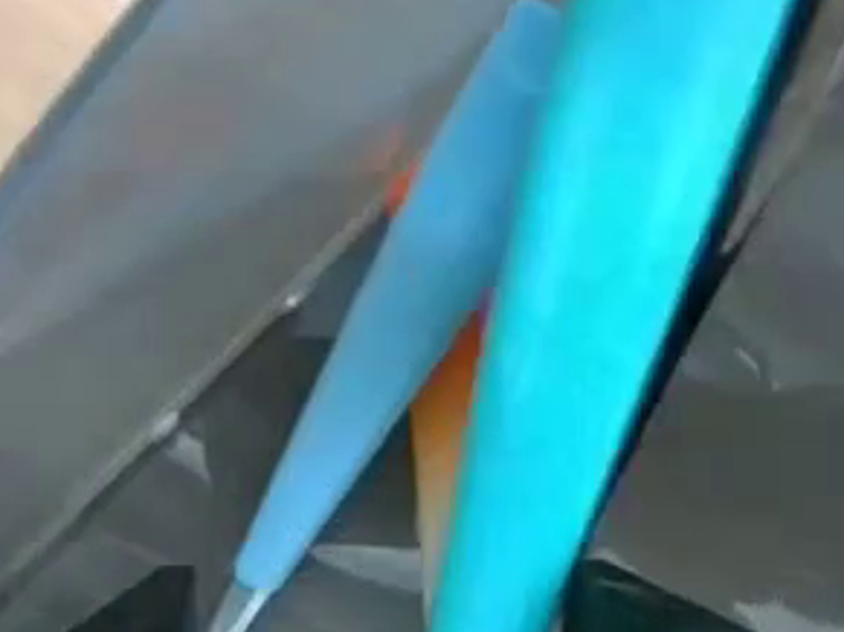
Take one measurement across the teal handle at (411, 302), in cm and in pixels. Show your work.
True size ~ 1.4 cm
Endpoints: (364, 279), (460, 327)
Apparent size = sqrt((460 - 364)**2 + (327 - 279)**2) = 107 px
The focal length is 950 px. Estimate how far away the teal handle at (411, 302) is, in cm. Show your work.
Distance from the camera = focal length * true size / apparent size = 950 * 1.4 / 107 = 12.4 cm
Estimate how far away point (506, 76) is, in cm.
10.8
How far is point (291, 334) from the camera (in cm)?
14.1
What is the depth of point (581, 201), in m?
0.075
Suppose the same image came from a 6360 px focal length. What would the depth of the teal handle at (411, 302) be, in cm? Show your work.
Distance from the camera = focal length * true size / apparent size = 6360 * 1.4 / 107 = 83.2 cm
